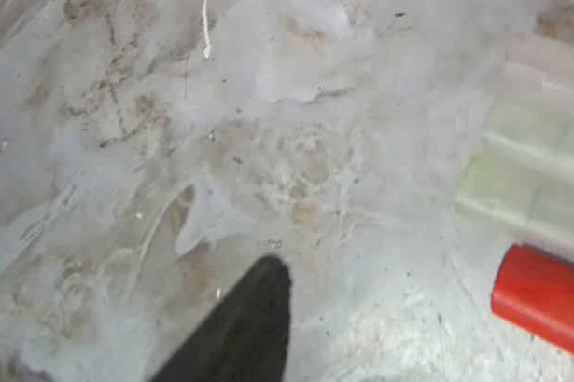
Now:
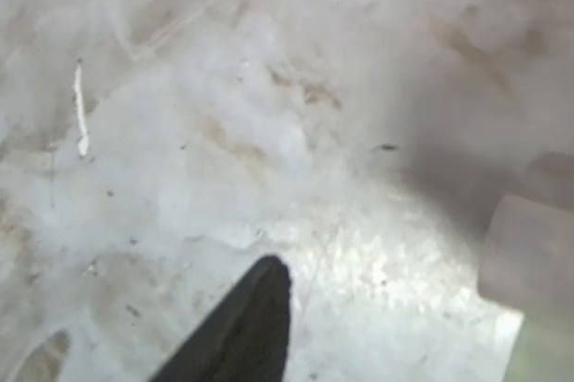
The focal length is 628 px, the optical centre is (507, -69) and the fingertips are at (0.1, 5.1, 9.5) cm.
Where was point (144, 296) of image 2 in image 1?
[245, 148]
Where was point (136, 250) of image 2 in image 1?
[241, 116]
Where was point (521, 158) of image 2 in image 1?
[479, 7]
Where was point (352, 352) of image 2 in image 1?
[380, 158]
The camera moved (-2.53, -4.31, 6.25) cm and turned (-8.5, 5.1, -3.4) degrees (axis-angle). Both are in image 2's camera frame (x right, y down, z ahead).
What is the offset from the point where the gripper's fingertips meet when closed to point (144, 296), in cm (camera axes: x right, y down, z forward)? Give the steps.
Same point in image 1: (245, 148)
Lens distortion: small
Without the rotation = (245, 148) rotated by (8.5, -5.1, 3.4) degrees = (178, 38)
Disparity in y = 38 − 296 = -258 px
Pixels from centre = 38 − (-69) = 107 px
Depth = (focal length × move down − pixels from centre × move ahead) ÷ disparity = (628 × (-4.31) − 107 × 6.25) ÷ (-258) = (-2706.68 − 668.75) ÷ (-258) = -3375.43 ÷ (-258) = 13.1 cm
Right of the camera ≈ -7.6 cm
Down from the camera ≈ 7.1 cm
From the fingertips = (right, down, depth) − fingertips = (-7.6, 7.1, 13.1) − (0.1, 5.1, 9.5) = (-7.7, 2.0, 3.6) cm
Between the fingers? no
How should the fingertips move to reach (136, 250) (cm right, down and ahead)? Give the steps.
Same point in image 1: (241, 116)
Lens distortion: small
Without the rotation = (241, 116) rotated by (8.5, -5.1, 3.4) degrees = (174, 6)
Disparity in y = 6 − 250 = -244 px
Pixels from centre = 6 − (-69) = 75 px
Depth = (focal length × move down − pixels from centre × move ahead) ÷ disparity = (628 × (-4.31) − 75 × 6.25) ÷ (-244) = (-2706.68 − 468.75) ÷ (-244) = -3175.43 ÷ (-244) = 13.0 cm
Right of the camera ≈ -7.7 cm
Down from the camera ≈ 6.2 cm
From the fingertips = (right, down, depth) − fingertips = (-7.7, 6.2, 13.0) − (0.1, 5.1, 9.5) = (-7.8, 1.1, 3.5) cm
Between the fingers? no
